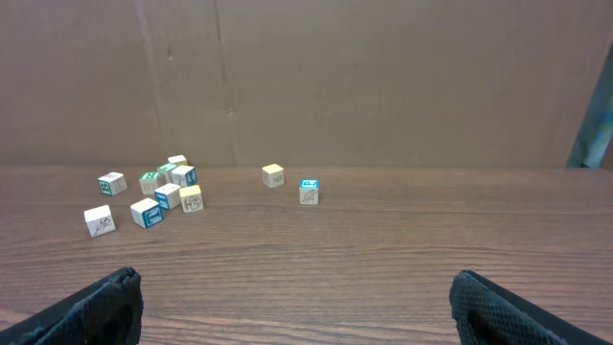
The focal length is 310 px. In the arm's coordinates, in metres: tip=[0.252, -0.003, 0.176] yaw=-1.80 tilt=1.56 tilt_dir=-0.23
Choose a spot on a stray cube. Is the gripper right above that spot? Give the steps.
Stray cube: at (146, 210)
Going straight down, the gripper lands: below the picture
Gap right in the picture ≈ -0.228 m
Gap up in the picture ≈ 0.301 m
Picture right, in the arm's axes = (cos(yaw), sin(yaw)) = (cos(-1.80), sin(-1.80)) = (-0.227, -0.974)
Picture up, in the arm's axes = (-sin(yaw), cos(yaw)) = (0.974, -0.227)
Move = gap right × picture right + gap up × picture up = -0.228 × (-0.227, -0.974) + 0.301 × (0.974, -0.227) = (0.345, 0.154) m
Goal = tip + move = (0.252, -0.003) + (0.345, 0.154) = (0.597, 0.151) m
Distance to move = √(0.345² + 0.154²) = 0.378 m
Lined up (within 0.02 m)? 0.378 ≥ 0.02, so no
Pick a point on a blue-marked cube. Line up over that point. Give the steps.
Blue-marked cube: at (167, 193)
Going straight down, the gripper lands: below the picture
Gap right in the picture ≈ -0.217 m
Gap up in the picture ≈ 0.348 m
Picture right, in the arm's axes = (cos(yaw), sin(yaw)) = (cos(-1.80), sin(-1.80)) = (-0.227, -0.974)
Picture up, in the arm's axes = (-sin(yaw), cos(yaw)) = (0.974, -0.227)
Move = gap right × picture right + gap up × picture up = -0.217 × (-0.227, -0.974) + 0.348 × (0.974, -0.227) = (0.388, 0.132) m
Goal = tip + move = (0.252, -0.003) + (0.388, 0.132) = (0.640, 0.129) m
Distance to move = √(0.388² + 0.132²) = 0.410 m
Lined up to begin with (within 0.02 m)? 0.410 ≥ 0.02, so no
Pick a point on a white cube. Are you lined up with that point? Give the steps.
White cube: at (99, 219)
Going straight down, the gripper lands: below the picture
Gap right in the picture ≈ -0.284 m
Gap up in the picture ≈ 0.281 m
Picture right, in the arm's axes = (cos(yaw), sin(yaw)) = (cos(-1.80), sin(-1.80)) = (-0.227, -0.974)
Picture up, in the arm's axes = (-sin(yaw), cos(yaw)) = (0.974, -0.227)
Move = gap right × picture right + gap up × picture up = -0.284 × (-0.227, -0.974) + 0.281 × (0.974, -0.227) = (0.338, 0.213) m
Goal = tip + move = (0.252, -0.003) + (0.338, 0.213) = (0.590, 0.210) m
Distance to move = √(0.338² + 0.213²) = 0.400 m
Lined up (within 0.02 m)? 0.400 ≥ 0.02, so no
